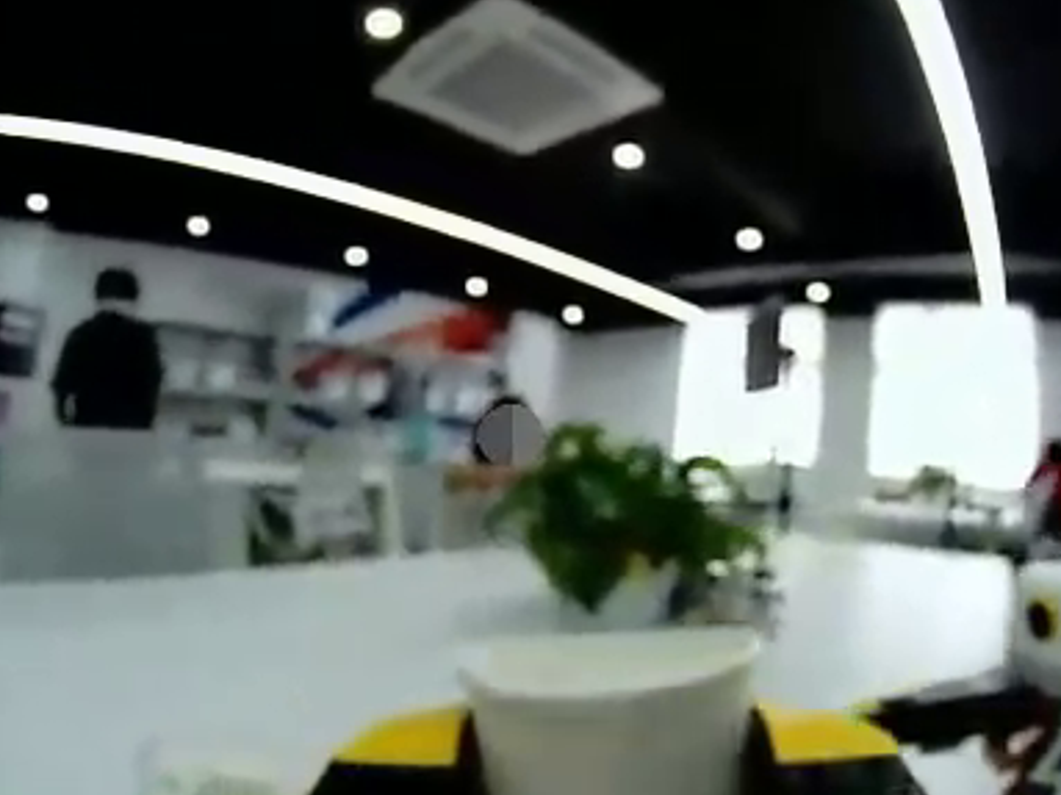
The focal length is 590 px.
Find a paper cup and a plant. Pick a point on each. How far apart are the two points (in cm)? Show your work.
Paper cup: at (608, 732), depth ~ 8.1 cm
Plant: at (602, 511), depth ~ 74.4 cm
Gap in the image plane ~ 2.6 cm
Depth gap = 74.4 - 8.1 = 66.3 cm
Total distance = sqrt(gap in the image plane**2 + depth gap**2) = sqrt(2.6**2 + 66.3**2) = 66.4 cm
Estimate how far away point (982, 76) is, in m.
1.885
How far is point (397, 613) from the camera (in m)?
0.863
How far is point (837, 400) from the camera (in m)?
5.381
